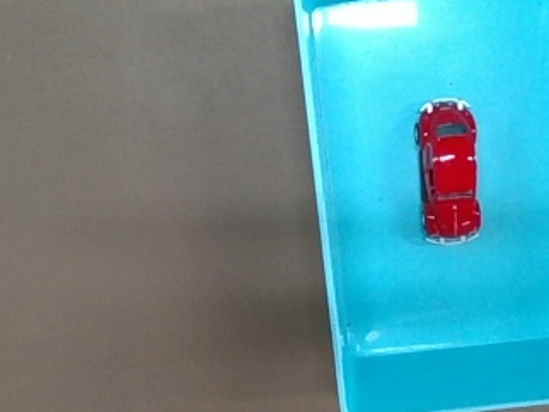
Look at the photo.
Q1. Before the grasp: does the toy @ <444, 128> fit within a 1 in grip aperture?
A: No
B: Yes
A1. A

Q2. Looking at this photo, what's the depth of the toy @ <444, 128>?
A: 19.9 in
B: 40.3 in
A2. A

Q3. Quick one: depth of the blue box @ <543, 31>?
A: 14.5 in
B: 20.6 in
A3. B

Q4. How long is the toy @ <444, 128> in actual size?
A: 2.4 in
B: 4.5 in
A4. B

